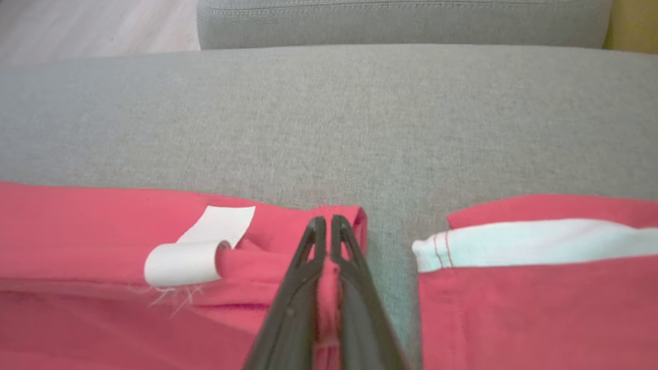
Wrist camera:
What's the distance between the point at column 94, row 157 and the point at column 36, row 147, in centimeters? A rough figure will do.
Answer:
I'd say 8 cm.
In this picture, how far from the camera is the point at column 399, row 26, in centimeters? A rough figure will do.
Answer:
Roughly 35 cm.
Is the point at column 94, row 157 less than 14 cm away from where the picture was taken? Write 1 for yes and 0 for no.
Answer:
0
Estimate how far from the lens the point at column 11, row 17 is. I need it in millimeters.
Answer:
Its depth is about 1288 mm.
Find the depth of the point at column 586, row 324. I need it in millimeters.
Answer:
Its depth is about 100 mm.
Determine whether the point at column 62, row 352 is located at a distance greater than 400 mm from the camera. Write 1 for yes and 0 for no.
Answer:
0
